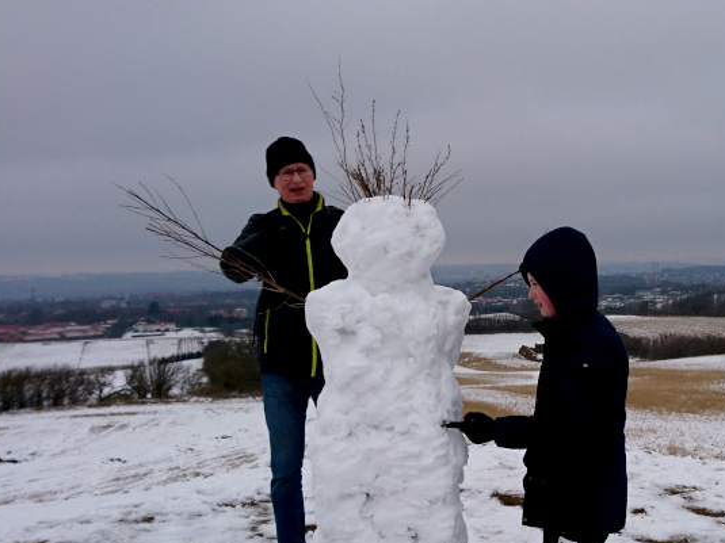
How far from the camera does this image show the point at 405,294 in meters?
2.96

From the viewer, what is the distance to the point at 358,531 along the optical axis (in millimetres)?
2836

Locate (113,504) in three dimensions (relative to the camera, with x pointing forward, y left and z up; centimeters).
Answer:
(634, 240, -231)

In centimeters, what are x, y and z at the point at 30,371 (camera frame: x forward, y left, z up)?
(3628, 1763, -561)

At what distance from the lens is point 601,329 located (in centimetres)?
262

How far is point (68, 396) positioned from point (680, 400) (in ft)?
97.7

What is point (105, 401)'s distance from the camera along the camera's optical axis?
29.4 meters

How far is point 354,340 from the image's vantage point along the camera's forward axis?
294 cm

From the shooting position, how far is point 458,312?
9.91 feet

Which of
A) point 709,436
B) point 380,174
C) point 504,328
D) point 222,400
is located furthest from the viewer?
point 504,328

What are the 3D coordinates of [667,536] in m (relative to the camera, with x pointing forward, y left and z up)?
(4.79, -2.63, -2.30)

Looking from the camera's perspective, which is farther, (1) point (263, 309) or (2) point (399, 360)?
(1) point (263, 309)

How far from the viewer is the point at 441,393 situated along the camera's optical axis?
2887 mm

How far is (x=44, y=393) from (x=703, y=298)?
237 feet

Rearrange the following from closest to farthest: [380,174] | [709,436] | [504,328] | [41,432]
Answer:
1. [380,174]
2. [709,436]
3. [41,432]
4. [504,328]

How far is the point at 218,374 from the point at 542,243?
1170 inches

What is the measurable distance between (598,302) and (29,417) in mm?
25669

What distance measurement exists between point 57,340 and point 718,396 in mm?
55538

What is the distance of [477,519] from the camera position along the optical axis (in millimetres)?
5502

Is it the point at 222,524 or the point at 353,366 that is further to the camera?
the point at 222,524

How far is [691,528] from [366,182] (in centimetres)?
427

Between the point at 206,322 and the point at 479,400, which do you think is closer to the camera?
the point at 479,400

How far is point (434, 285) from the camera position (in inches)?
123
